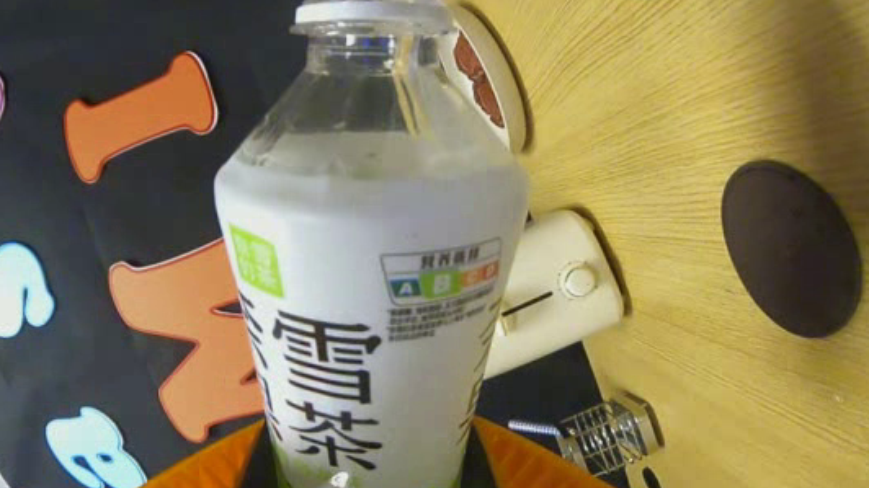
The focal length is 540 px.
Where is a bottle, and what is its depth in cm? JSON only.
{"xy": [369, 278], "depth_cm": 8.2}
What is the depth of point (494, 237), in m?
0.087
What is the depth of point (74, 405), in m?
0.833
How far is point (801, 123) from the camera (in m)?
0.144
